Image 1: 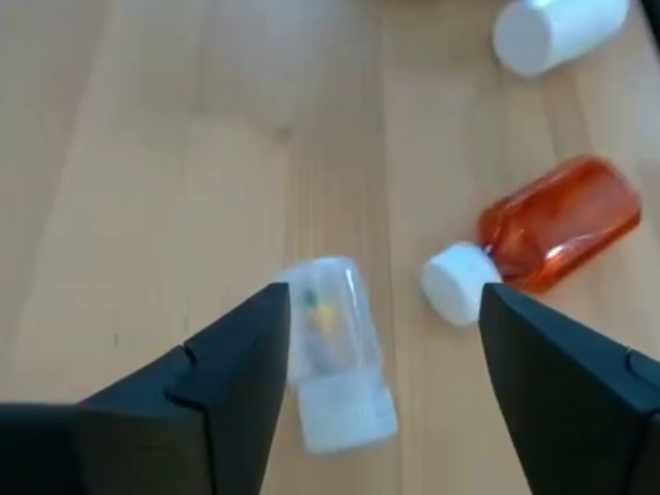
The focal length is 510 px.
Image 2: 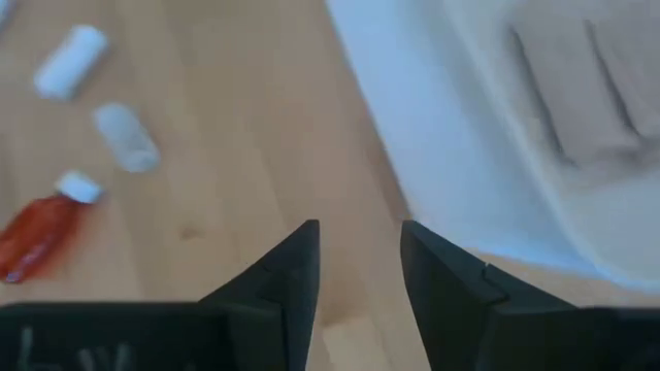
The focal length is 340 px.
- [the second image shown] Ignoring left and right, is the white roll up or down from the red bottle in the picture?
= up
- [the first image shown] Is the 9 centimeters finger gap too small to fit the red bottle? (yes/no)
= No.
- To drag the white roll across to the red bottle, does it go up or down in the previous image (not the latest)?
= down
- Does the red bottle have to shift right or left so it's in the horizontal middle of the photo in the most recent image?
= right
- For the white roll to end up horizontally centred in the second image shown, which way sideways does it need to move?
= right
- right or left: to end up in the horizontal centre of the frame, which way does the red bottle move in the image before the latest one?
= left
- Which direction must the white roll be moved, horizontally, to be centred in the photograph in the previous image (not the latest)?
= left
